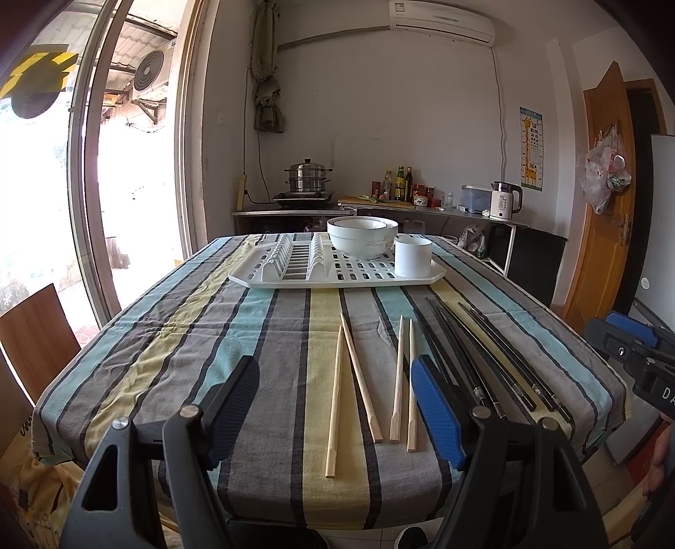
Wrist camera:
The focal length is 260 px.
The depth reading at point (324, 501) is 12.5 centimeters.
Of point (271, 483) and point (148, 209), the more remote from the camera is point (148, 209).
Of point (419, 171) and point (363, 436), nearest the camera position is point (363, 436).
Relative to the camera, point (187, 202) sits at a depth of 116.5 centimeters.
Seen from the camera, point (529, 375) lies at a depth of 21.9 centimeters.
